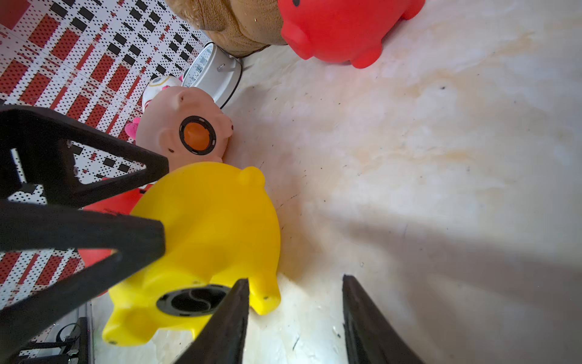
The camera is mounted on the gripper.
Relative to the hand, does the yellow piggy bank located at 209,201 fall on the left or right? left
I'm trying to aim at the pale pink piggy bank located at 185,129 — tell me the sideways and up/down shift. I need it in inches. left: 5.0 in / up: 1.2 in
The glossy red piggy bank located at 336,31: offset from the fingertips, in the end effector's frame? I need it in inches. right: 1.2 in / up: 4.4 in / forward: 4.8 in
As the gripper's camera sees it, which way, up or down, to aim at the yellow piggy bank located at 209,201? up
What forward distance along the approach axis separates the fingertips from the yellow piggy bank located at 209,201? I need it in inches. about 1.3 in
